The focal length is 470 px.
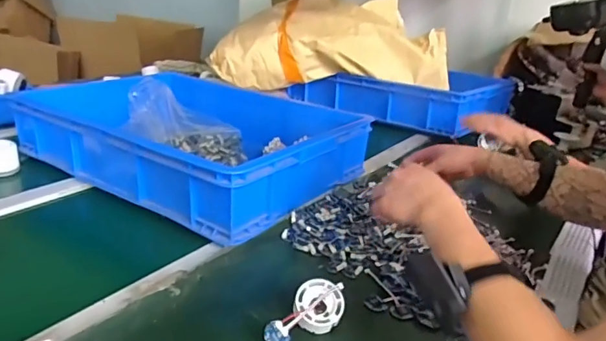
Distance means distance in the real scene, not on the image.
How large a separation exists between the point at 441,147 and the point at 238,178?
0.45 metres

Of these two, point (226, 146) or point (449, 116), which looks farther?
point (449, 116)

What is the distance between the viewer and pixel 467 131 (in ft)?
3.82

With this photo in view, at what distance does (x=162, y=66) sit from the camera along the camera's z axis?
1.69 m

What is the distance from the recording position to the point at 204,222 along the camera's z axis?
2.233ft

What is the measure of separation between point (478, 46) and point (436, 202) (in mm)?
1459

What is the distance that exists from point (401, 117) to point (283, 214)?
650 mm

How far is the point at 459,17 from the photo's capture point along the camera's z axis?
182.8cm

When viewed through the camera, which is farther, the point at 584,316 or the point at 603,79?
the point at 603,79

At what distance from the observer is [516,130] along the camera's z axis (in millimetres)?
997

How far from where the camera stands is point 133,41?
228.4cm

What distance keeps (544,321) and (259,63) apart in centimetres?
104.4

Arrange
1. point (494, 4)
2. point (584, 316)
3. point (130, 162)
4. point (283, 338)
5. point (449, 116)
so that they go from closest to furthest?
point (283, 338) → point (130, 162) → point (584, 316) → point (449, 116) → point (494, 4)

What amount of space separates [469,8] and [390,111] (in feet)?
2.53

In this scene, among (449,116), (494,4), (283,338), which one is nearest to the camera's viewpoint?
(283,338)

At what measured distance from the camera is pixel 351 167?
3.011ft

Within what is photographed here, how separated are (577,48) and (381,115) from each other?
31.85 inches

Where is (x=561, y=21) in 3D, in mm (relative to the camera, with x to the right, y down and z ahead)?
(275, -159, 502)

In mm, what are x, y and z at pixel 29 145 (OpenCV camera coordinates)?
(-530, -48, 913)

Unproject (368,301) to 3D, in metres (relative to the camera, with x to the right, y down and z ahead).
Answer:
(0.081, 0.162, 0.589)

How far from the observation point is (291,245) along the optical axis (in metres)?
0.69

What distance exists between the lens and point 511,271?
1.486ft

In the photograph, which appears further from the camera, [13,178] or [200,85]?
[200,85]
